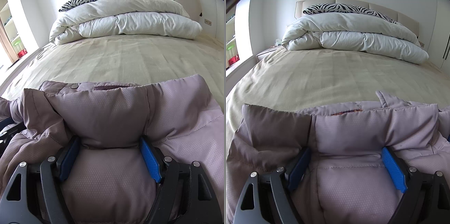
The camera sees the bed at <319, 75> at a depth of 269 mm.
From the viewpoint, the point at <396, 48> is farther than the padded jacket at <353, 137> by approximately 361 mm.
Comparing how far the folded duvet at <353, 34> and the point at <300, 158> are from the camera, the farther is the folded duvet at <353, 34>.
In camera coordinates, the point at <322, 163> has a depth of 104 mm.
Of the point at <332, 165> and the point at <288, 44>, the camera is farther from the point at <288, 44>.
